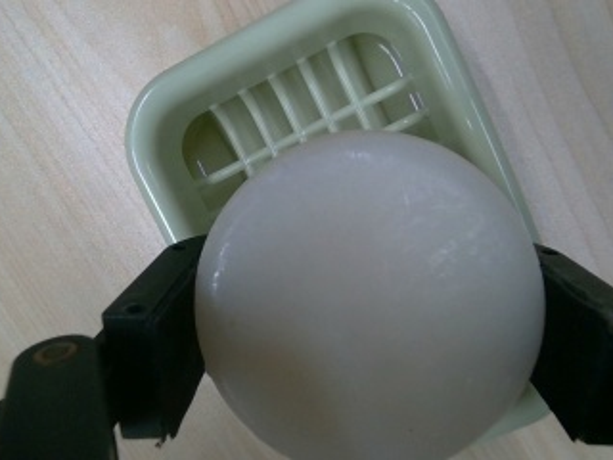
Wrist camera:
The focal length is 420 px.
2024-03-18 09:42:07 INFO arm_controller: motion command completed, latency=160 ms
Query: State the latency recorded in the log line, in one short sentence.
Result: The recorded latency was 160 ms.
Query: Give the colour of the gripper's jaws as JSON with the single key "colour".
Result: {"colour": "black"}
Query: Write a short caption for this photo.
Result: Gripper holding a round object over a dish
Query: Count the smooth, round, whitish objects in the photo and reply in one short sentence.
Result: There is one smooth, round, whitish object.
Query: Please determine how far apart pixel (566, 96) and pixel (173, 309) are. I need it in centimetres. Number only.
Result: 12.6
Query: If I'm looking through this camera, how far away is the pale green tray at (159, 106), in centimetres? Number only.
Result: 10.3
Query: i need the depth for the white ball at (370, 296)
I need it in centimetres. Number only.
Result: 7.2
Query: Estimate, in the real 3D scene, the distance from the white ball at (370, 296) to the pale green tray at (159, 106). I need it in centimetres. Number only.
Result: 7.0
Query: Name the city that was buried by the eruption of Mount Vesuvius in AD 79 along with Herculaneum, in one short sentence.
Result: The city was Pompeii.
